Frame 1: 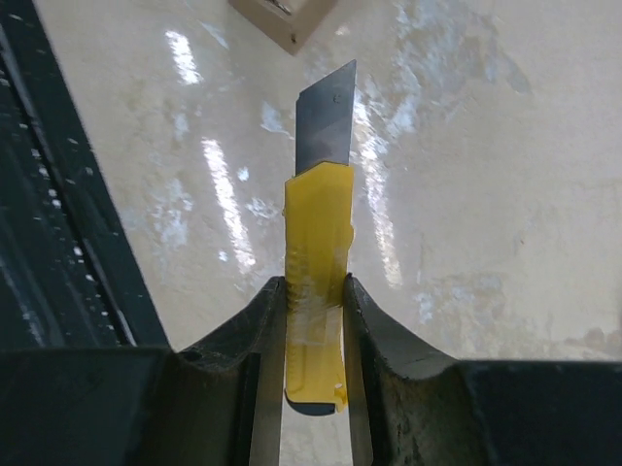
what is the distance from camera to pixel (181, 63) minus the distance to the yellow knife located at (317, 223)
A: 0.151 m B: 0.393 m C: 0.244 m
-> A
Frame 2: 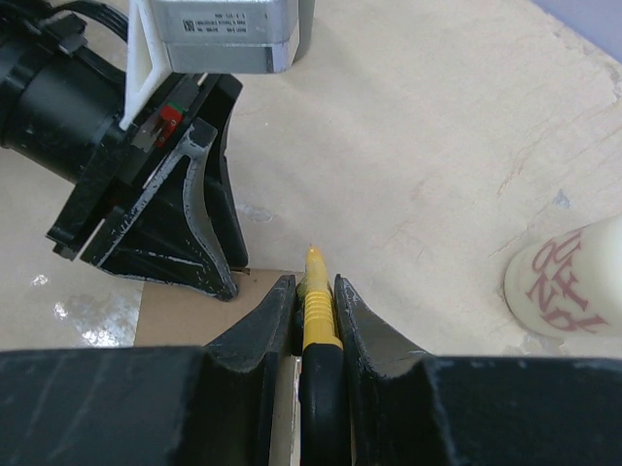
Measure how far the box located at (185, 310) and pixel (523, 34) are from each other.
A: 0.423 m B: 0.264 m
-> A
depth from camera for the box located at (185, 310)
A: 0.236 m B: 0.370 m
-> A
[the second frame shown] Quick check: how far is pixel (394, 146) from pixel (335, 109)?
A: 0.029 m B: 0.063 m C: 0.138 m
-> B
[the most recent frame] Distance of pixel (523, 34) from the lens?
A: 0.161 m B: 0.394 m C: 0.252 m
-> B
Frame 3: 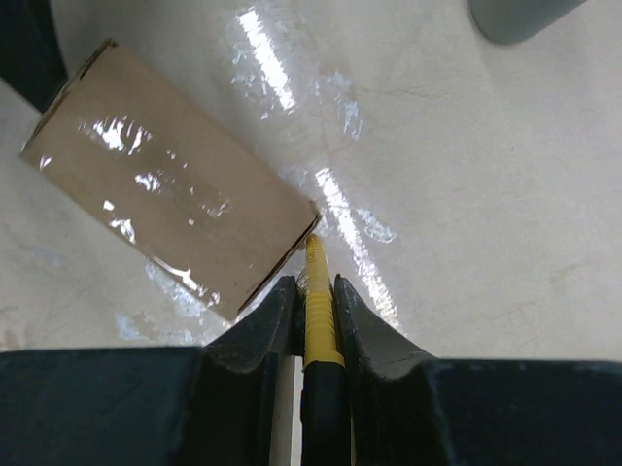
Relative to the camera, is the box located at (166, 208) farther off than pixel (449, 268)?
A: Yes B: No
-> B
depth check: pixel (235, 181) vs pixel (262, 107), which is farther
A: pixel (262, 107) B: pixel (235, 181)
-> A
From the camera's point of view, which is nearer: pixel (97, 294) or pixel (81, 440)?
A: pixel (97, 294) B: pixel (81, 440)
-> B
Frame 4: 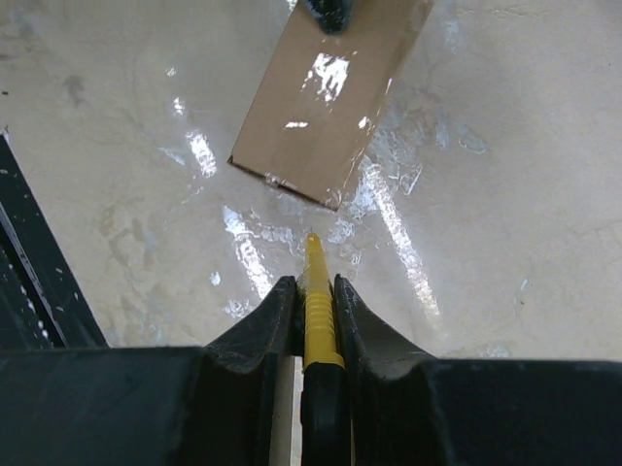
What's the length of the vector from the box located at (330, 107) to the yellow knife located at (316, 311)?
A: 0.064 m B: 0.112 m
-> B
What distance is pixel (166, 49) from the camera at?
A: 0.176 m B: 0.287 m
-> B
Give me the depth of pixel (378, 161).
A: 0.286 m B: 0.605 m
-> A
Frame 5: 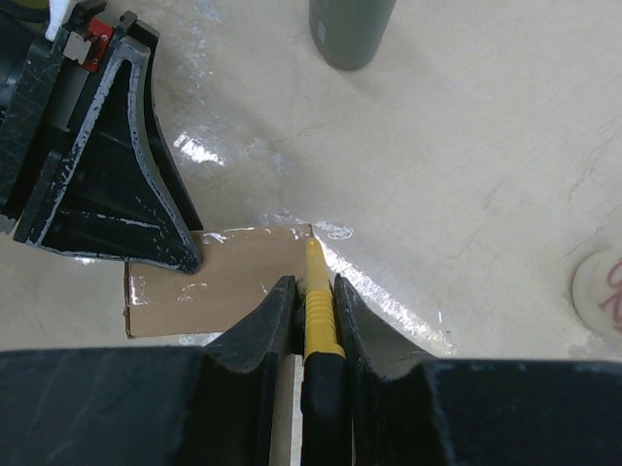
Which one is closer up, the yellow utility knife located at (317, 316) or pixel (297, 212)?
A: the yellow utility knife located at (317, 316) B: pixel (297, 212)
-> A
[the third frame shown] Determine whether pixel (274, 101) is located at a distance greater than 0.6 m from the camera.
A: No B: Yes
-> A
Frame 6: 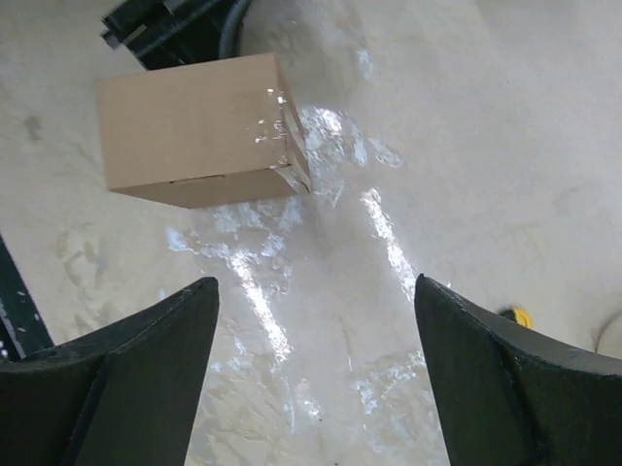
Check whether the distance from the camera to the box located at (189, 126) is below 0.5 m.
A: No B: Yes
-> B
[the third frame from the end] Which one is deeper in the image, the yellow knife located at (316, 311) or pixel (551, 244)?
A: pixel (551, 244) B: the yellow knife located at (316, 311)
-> A
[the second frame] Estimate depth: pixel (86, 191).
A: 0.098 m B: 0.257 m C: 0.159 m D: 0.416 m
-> C
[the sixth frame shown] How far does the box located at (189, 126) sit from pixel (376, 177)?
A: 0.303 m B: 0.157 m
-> B
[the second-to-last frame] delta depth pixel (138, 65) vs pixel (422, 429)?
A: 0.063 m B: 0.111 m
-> B
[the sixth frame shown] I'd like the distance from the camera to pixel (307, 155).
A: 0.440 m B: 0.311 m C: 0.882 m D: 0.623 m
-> B
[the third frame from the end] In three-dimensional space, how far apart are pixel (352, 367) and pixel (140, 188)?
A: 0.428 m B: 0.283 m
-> B
